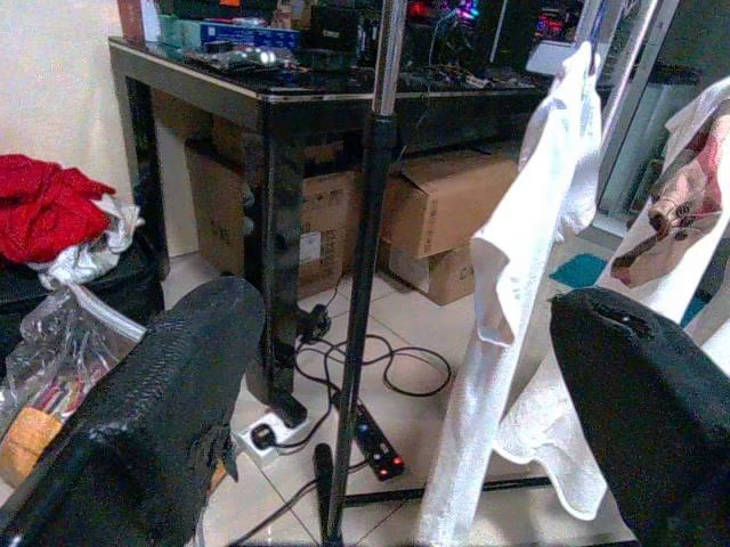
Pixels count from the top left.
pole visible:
Yes
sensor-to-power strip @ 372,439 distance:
1.02 meters
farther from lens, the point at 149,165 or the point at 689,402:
The point at 149,165
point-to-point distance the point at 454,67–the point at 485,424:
0.94 meters
